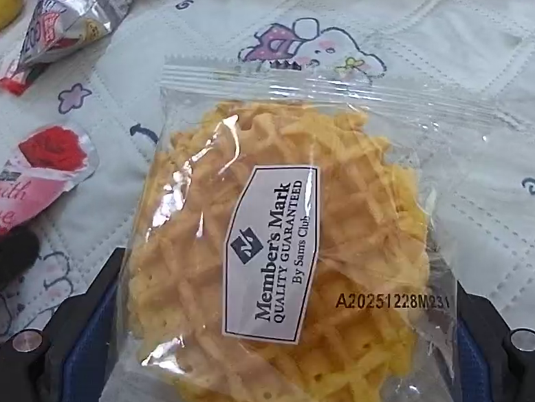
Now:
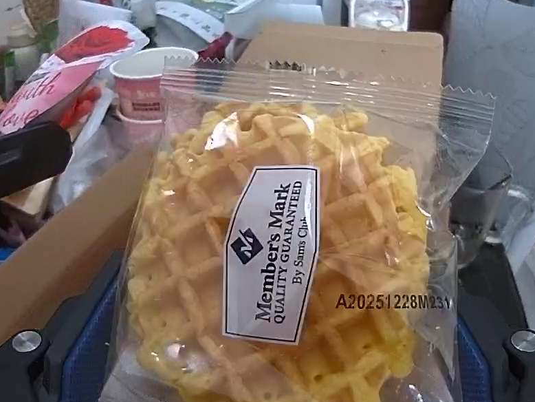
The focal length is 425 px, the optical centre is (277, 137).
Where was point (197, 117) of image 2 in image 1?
moved
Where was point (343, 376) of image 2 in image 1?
moved
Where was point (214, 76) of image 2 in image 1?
moved
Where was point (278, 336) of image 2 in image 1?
moved
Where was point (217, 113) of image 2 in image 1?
moved
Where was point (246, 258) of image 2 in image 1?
moved
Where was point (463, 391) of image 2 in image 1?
on the gripper
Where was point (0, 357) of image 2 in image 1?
on the gripper
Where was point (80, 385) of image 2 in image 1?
on the gripper
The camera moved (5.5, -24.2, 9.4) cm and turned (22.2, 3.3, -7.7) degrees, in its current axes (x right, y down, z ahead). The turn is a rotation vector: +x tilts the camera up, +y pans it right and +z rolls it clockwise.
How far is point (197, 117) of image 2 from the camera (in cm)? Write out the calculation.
In image 1: it moved, so can't triangulate
Estimated depth ≈ 12.8 cm
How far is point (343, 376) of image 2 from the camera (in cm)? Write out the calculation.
In image 1: it moved, so can't triangulate
Estimated depth ≈ 7.9 cm
